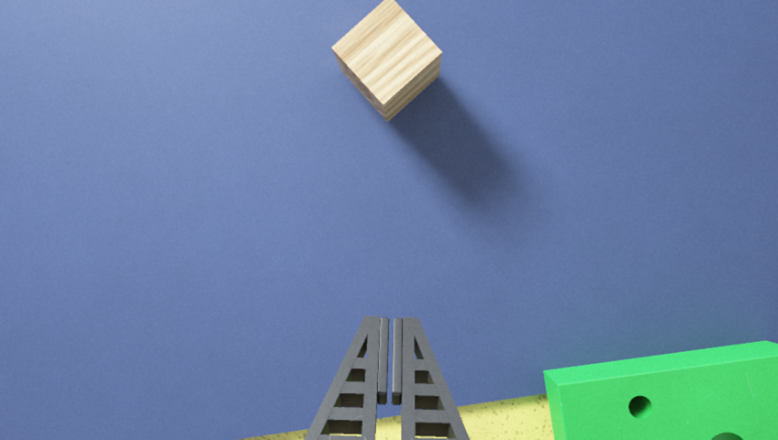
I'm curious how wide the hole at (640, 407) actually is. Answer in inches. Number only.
0.3
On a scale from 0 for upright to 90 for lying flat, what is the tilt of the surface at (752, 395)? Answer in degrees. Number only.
90
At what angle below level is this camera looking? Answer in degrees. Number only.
86
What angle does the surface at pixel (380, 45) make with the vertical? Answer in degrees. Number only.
90
